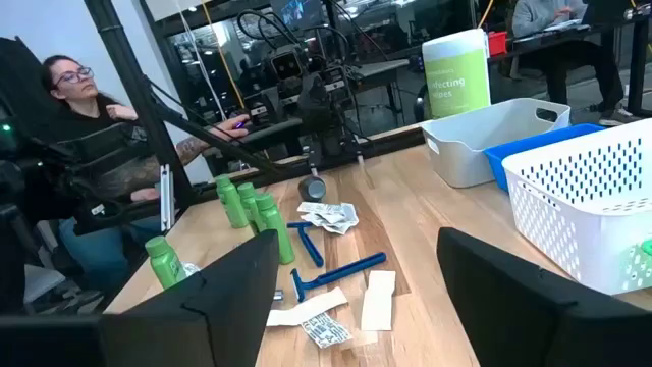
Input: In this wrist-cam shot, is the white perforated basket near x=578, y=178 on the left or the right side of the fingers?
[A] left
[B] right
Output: B
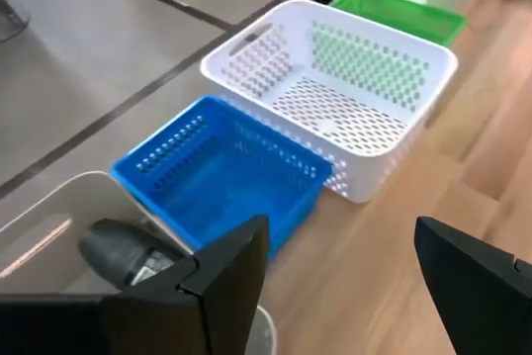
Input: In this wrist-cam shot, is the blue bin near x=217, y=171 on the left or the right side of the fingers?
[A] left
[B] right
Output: A
